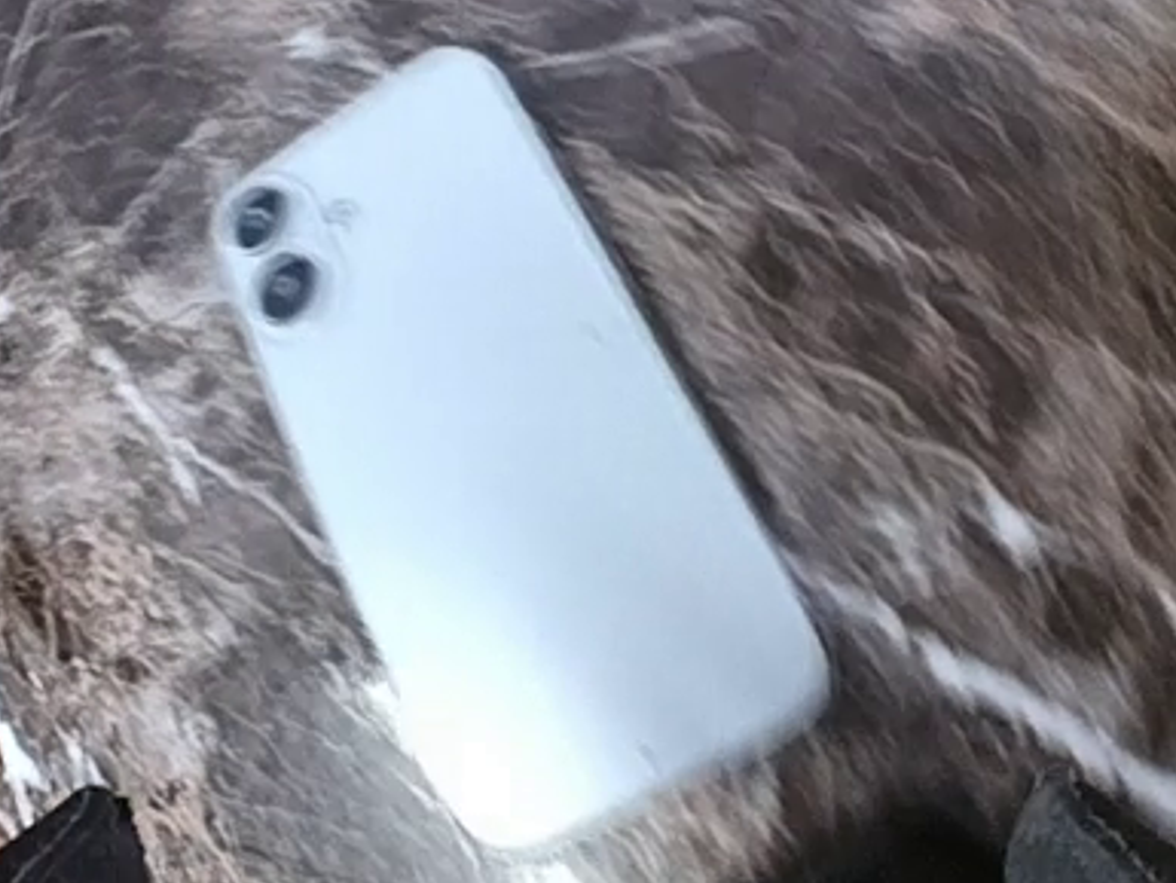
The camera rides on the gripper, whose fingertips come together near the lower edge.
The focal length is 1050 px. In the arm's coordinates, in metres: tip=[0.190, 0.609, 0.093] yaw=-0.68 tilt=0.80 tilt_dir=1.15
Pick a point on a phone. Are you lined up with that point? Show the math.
Phone: at (557, 557)
Where the gripper would land if lowered straight down: (699, 783)
Error right in the picture: about -0.024 m
Error up in the picture: about 0.039 m
Picture right, in the arm's axes = (cos(yaw), sin(yaw)) = (cos(-0.68), sin(-0.68)) = (0.778, -0.629)
Picture up, in the arm's axes = (-sin(yaw), cos(yaw)) = (0.629, 0.778)
Move = error right * picture right + error up * picture up = -0.024 * (0.778, -0.629) + 0.039 * (0.629, 0.778) = (0.006, 0.045) m
Target = tip + move = (0.190, 0.609) + (0.006, 0.045) = (0.196, 0.654) m
Distance to move = sqrt(0.006^2 + 0.045^2) = 0.045 m
Lined up (within 0.02 m)? 0.045 >= 0.02, so no
